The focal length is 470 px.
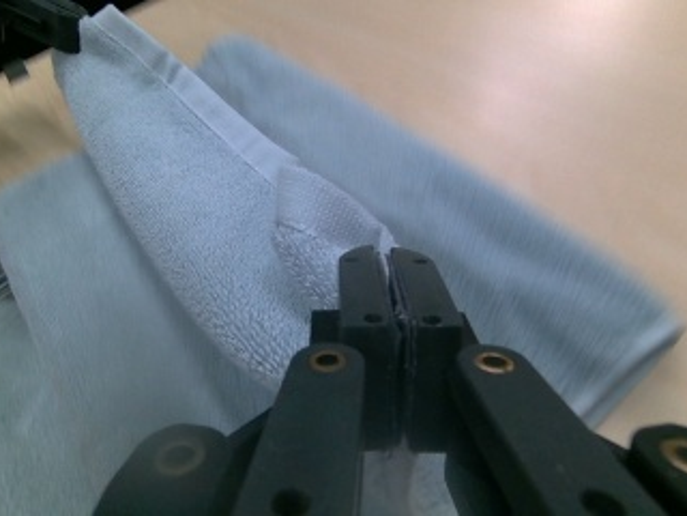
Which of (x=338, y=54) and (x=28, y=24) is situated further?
(x=338, y=54)

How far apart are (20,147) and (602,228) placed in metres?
0.435

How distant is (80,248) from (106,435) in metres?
0.121

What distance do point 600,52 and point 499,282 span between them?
0.218 metres

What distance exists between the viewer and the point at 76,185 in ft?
1.030

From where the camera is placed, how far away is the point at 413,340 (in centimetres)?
7.9

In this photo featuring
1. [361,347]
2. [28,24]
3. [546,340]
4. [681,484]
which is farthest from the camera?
[28,24]

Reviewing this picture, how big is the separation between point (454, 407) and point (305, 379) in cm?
2.6

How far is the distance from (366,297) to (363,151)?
0.216 metres

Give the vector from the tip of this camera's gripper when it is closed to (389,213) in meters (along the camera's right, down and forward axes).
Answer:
(0.017, -0.030, 0.143)

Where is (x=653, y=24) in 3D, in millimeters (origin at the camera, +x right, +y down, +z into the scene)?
(224, -168, 336)

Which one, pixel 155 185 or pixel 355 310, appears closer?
pixel 355 310

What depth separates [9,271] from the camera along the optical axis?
0.896 feet

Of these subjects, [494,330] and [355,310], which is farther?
[494,330]

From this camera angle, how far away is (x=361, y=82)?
355 mm

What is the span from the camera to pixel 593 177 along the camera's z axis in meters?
0.258

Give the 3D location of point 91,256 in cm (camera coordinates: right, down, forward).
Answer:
(-14.8, -0.1, 27.2)

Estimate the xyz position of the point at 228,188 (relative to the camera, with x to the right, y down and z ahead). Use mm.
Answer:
(-56, -34, 226)

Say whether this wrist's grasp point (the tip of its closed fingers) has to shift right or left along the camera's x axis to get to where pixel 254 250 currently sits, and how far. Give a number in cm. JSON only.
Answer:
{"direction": "left", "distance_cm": 4.6}

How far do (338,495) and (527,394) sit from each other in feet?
0.100

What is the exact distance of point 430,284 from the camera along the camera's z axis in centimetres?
9.0

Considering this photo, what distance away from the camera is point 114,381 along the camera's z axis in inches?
8.74

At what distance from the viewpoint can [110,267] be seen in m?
0.264

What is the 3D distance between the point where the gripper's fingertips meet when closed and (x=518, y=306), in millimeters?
121

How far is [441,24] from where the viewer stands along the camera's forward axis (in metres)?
0.389

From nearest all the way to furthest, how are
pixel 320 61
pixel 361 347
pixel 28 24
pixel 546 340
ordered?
pixel 361 347
pixel 546 340
pixel 28 24
pixel 320 61

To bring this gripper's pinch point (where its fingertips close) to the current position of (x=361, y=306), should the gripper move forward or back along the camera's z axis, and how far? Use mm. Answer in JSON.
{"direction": "back", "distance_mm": 29}
